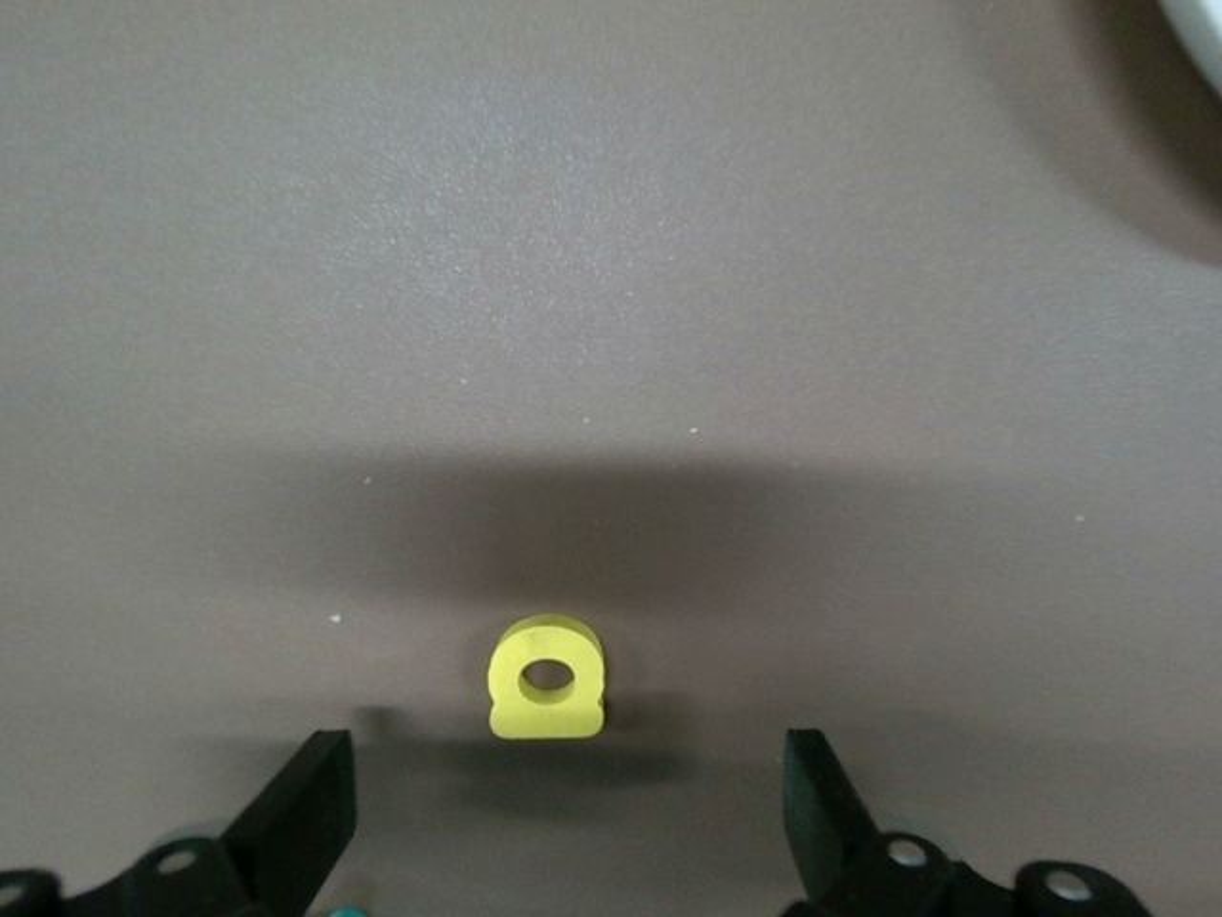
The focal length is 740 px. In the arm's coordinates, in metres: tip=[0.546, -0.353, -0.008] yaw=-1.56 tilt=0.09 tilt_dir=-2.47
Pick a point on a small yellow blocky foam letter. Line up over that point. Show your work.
Small yellow blocky foam letter: pixel (527, 711)
Where the gripper would land: (570, 743)
Gap right in the picture ≈ -0.009 m
Gap up in the picture ≈ 0.011 m
Picture right, in the arm's axes = (cos(yaw), sin(yaw)) = (cos(-1.56), sin(-1.56)) = (0.011, -1.000)
Picture up, in the arm's axes = (-sin(yaw), cos(yaw)) = (1.000, 0.011)
Move = gap right × picture right + gap up × picture up = -0.009 × (0.011, -1.000) + 0.011 × (1.000, 0.011) = (0.011, 0.009) m
New position = tip + move = (0.546, -0.353) + (0.011, 0.009) = (0.557, -0.344) m
Distance to move = √(0.011² + 0.009²) = 0.014 m
Lined up already (within 0.02 m)? 0.014 < 0.02, so yes
